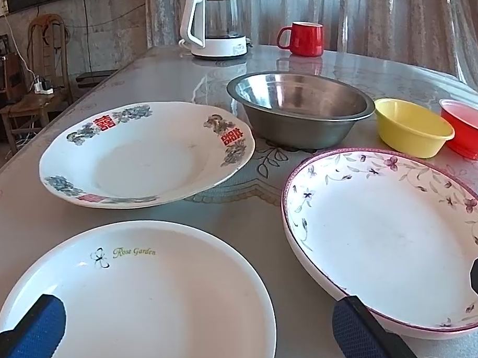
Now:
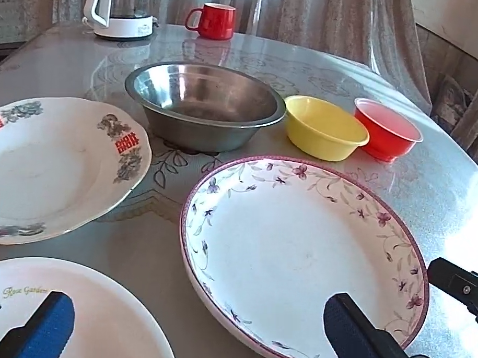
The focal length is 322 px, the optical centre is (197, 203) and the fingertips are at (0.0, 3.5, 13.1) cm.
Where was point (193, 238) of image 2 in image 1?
[294, 214]
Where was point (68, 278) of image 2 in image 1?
[178, 239]
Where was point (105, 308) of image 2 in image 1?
[212, 265]
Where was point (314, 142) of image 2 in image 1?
[403, 138]
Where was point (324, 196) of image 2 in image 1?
[415, 186]
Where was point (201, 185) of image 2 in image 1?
[300, 170]
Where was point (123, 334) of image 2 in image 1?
[227, 288]
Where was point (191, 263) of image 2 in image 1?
[293, 234]
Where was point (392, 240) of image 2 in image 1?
out of view
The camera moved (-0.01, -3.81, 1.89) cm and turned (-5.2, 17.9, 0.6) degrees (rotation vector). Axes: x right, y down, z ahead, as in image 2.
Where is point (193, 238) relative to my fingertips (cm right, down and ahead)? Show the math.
Same point in image 1: (294, 214)
Lens distortion: small
Without the rotation = (294, 214) rotated by (5.2, -17.9, -0.6) degrees = (191, 184)
Shift in y = 184 - 238 = -54 px
Pixels from centre = 184 - 203 = -19 px
Depth = (focal length · move down - pixels from centre · move ahead) / shift = (322 · (-3.81) - (-19) · 1.89) / (-54) = (-1226.82 - (-35.91)) / (-54) = -1190.91 / (-54) = 22.1 cm
Right of the camera = (x - centre x) · depth / focal length = (193 - 197) · 22.1 / 322 = -0.3 cm
Down from the camera = (y - centre y) · depth / focal length = (238 - 203) · 22.1 / 322 = 2.4 cm
From the fingertips = (right, down, depth) - fingertips = (-0.3, 2.4, 22.1) - (0.0, 3.5, 13.1) = (-0.3, -1.1, 9.0) cm
Between the fingers? no
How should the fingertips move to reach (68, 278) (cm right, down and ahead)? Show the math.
Same point in image 1: (178, 239)
Lens distortion: too large to triangulate
Depth by eye ≈ 17.0 cm
Right of the camera ≈ -7.4 cm
Down from the camera ≈ 4.3 cm
From the fingertips = (right, down, depth) - fingertips = (-7.4, 4.3, 17.0) - (0.0, 3.5, 13.1) = (-7.4, 0.8, 3.9) cm
Between the fingers? no
